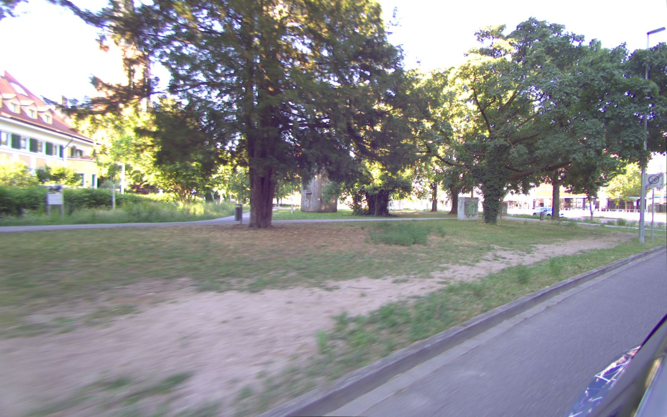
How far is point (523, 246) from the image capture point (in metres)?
11.2

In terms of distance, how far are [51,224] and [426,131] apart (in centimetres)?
1566

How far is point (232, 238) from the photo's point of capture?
976 centimetres

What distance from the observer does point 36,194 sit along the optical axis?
18.2 meters

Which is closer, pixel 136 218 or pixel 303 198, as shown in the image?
pixel 136 218

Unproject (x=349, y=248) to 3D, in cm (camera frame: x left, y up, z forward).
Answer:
(-54, -112, 910)

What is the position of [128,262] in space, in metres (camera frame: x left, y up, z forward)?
(3.75, -1.04, 6.44)

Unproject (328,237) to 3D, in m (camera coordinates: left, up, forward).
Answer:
(0.02, -0.97, 10.74)

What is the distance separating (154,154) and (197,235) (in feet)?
9.67

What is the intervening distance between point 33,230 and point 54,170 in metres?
26.9

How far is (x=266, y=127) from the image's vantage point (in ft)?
32.3

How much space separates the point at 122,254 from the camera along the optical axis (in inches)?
278

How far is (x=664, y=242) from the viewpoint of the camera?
45.2 ft

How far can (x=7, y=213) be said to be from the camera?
16.5 meters

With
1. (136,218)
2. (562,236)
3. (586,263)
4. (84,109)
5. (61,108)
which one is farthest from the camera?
(136,218)

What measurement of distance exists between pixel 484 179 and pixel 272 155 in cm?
1347

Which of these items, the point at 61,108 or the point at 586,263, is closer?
the point at 586,263

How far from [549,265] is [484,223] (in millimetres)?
11287

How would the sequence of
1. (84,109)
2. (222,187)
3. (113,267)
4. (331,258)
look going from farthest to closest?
(222,187) → (84,109) → (331,258) → (113,267)

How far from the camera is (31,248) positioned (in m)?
7.20

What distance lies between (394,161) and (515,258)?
5000 mm

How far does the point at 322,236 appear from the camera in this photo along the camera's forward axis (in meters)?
10.9

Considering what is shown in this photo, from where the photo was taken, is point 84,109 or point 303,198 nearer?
point 84,109
